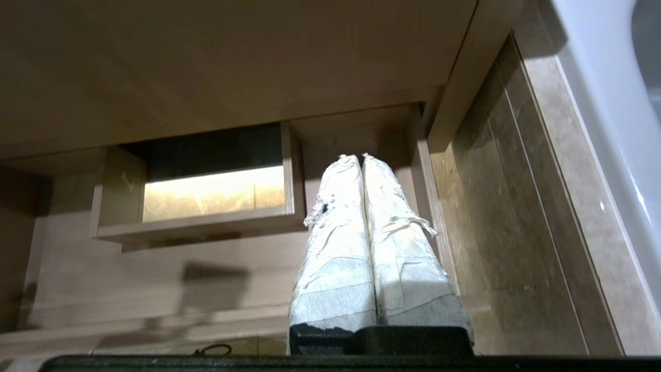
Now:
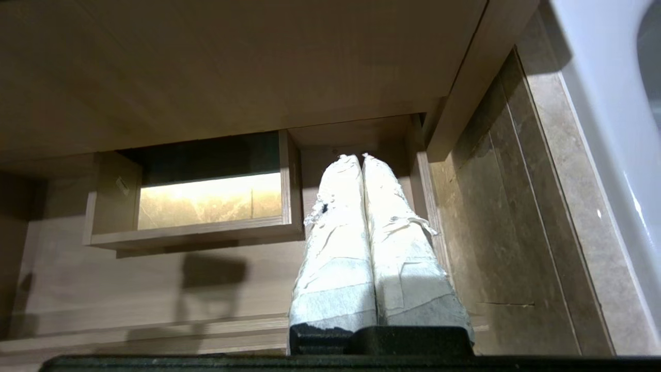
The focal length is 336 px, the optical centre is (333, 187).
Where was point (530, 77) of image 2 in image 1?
[526, 61]
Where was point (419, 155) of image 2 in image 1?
[419, 143]
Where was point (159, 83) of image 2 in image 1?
[163, 73]
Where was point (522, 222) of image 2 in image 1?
[522, 206]
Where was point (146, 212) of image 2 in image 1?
[149, 208]
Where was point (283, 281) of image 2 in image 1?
[287, 271]
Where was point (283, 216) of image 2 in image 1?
[286, 206]
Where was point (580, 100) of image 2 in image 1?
[576, 82]
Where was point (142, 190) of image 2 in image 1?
[146, 186]
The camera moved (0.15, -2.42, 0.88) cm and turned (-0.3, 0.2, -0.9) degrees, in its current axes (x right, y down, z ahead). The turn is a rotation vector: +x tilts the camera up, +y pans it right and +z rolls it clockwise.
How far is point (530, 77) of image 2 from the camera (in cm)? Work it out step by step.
Same point in image 1: (526, 61)
Lens distortion: small
Corrected for the turn = (526, 61) rotated by (0.3, -0.2, 0.9) degrees = (527, 62)
Disparity in y = 62 - 77 = -15 px
Pixels from centre = 62 - 187 = -125 px
Depth = (focal length * move down - pixels from centre * move ahead) / disparity = (336 * (-2.42) - (-125) * 0.88) / (-15) = (-813.12 - (-110)) / (-15) = -703.12 / (-15) = 46.9 cm
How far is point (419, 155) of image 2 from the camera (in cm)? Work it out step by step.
Same point in image 1: (419, 143)
Lens distortion: small
Corrected for the turn = (419, 143) rotated by (0.3, -0.2, 0.9) degrees = (419, 143)
Disparity in y = 143 - 155 = -12 px
Pixels from centre = 143 - 187 = -44 px
Depth = (focal length * move down - pixels from centre * move ahead) / disparity = (336 * (-2.42) - (-44) * 0.88) / (-12) = (-813.12 - (-38.72)) / (-12) = -774.4 / (-12) = 64.5 cm
